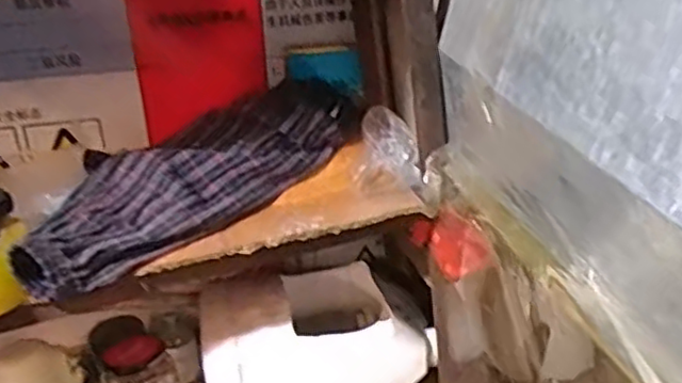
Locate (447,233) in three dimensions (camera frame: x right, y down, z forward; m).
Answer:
(0.107, 0.042, 0.731)

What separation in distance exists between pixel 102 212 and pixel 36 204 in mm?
77

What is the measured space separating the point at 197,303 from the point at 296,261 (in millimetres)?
141

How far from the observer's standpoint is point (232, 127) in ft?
2.682

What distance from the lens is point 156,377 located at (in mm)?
816

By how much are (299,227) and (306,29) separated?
0.311 meters

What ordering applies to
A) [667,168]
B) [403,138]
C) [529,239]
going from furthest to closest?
[403,138] → [529,239] → [667,168]

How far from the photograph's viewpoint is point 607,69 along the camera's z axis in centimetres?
42.7

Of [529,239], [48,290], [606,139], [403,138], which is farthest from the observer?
[403,138]

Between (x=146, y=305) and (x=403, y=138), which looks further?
(x=146, y=305)

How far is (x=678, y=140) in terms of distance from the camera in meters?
0.363

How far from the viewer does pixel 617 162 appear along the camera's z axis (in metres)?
0.403

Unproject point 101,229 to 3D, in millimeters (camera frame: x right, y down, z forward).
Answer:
(-227, 37, 693)

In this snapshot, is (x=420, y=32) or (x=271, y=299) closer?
(x=420, y=32)

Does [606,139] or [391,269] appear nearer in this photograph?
[606,139]

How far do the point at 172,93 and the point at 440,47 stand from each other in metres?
0.386

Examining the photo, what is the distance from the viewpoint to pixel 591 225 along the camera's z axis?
452 mm

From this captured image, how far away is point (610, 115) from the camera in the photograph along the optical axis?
41.8cm

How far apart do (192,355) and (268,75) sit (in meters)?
0.373

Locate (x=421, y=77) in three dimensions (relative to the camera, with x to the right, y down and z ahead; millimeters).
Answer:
(75, -106, 685)

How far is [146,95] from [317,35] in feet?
0.721

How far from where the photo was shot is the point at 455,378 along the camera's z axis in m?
0.877

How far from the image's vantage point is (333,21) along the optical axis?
2.939 feet
